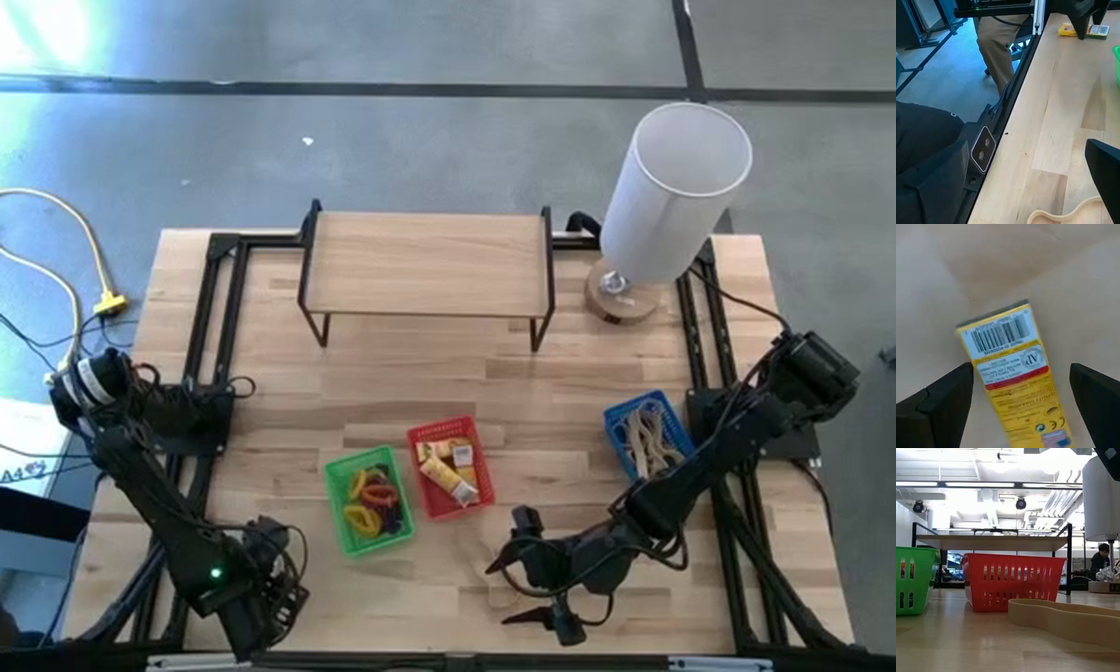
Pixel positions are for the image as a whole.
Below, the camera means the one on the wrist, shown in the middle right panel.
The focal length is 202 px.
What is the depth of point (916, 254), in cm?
9.1
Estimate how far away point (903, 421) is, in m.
0.045
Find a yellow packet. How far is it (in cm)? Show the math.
Location: (1010, 367)
Endpoints: (986, 393), (1051, 372)
Span in pixels = √((1051 − 986)² + (393 − 372)²) = 68 px
True span ≈ 3.4 cm
Depth = focal length × true span ÷ span in pixels = 202 × 3.4 ÷ 68 = 10.1 cm
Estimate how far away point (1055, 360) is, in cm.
10.9
